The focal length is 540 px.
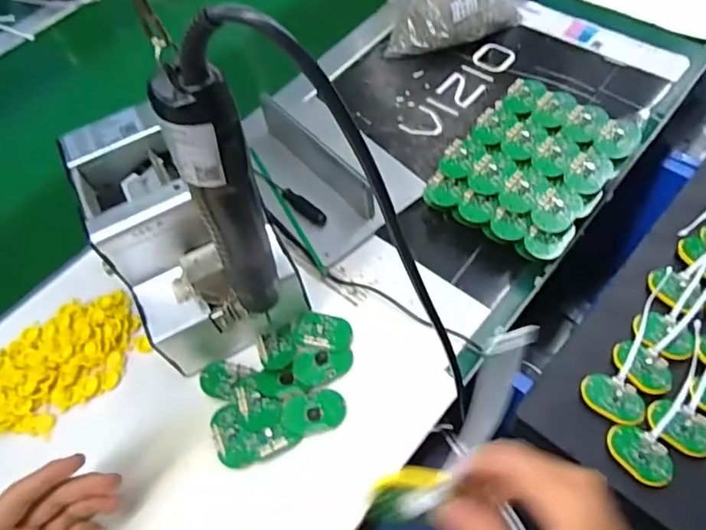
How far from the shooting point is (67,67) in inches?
35.51

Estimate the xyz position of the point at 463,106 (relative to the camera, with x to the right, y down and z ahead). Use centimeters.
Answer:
(12.9, -18.5, 62.2)

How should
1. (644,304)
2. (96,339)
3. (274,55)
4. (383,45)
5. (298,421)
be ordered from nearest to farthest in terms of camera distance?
(298,421) < (96,339) < (644,304) < (383,45) < (274,55)

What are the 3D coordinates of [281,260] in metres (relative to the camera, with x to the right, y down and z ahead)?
(-0.057, -0.003, 0.427)

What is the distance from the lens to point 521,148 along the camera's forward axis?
0.517 metres

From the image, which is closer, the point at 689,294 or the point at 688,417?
the point at 688,417

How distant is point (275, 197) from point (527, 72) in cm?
33.7

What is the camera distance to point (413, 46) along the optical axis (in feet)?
2.194

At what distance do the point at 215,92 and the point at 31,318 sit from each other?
38.4 centimetres

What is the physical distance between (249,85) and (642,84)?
86.8cm

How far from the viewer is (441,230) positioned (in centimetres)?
52.6

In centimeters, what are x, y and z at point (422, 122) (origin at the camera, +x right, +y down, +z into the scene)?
(8.0, -16.3, 61.5)

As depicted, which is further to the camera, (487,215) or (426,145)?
(426,145)

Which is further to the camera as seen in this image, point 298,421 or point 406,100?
point 406,100

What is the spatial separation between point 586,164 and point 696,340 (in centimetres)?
20.1

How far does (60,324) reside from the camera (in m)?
0.496

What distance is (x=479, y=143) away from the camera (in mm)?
523

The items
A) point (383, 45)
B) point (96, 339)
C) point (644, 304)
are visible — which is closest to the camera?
point (96, 339)

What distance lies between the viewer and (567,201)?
1.566ft

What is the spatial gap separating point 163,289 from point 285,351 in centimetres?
11.4

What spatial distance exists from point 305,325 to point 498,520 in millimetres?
232

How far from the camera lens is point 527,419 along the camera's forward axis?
49.3 centimetres

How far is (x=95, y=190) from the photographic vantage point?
0.437 m
